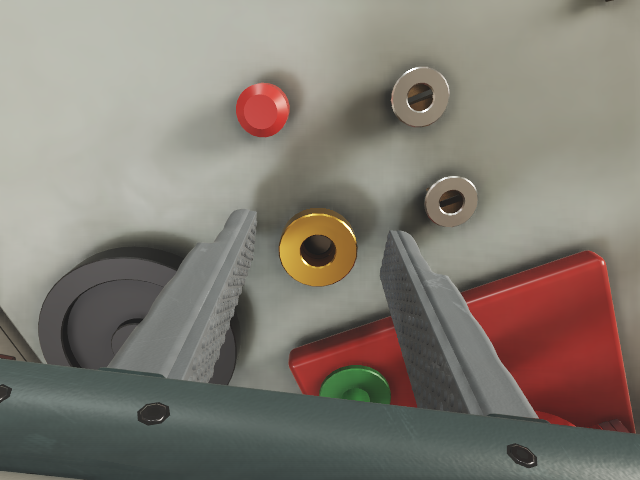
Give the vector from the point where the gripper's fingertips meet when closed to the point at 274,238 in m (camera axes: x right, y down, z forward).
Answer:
(-0.023, -0.003, 0.016)

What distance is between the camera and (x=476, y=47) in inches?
7.60

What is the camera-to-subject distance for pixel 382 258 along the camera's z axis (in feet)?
0.750

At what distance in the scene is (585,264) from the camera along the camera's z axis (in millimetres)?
212

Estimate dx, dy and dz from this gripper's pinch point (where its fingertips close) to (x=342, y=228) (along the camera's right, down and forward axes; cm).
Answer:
(1.0, -0.7, -1.1)

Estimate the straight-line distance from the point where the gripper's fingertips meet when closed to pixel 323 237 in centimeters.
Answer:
0.5

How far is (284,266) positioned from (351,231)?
0.035m

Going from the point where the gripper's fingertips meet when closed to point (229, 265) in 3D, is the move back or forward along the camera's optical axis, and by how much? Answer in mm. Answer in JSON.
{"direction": "back", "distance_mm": 63}

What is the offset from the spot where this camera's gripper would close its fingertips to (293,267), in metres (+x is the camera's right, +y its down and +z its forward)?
(-0.012, 0.011, -0.004)

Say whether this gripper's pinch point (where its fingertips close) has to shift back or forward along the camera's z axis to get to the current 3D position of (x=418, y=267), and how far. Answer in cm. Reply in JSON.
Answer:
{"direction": "back", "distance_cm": 4.2}

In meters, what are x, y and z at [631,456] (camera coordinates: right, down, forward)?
(0.052, 0.036, 0.075)

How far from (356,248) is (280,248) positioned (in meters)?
0.034

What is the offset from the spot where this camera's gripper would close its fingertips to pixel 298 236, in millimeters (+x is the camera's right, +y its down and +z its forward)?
(-10, -4, -10)

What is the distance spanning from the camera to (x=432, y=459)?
0.223 feet

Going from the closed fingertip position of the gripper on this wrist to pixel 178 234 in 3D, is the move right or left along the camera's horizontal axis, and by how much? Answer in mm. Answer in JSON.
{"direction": "left", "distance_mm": 71}

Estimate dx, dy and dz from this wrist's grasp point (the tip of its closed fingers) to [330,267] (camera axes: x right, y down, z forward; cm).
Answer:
(0.5, 1.1, -0.4)

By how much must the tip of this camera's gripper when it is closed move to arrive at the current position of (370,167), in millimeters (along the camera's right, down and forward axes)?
(24, -36, 3)

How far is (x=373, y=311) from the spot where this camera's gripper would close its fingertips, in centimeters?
5.6

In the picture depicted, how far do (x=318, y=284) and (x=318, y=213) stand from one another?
3.4cm

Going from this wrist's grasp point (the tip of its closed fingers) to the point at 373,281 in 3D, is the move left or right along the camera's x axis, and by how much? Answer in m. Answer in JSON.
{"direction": "right", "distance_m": 0.028}
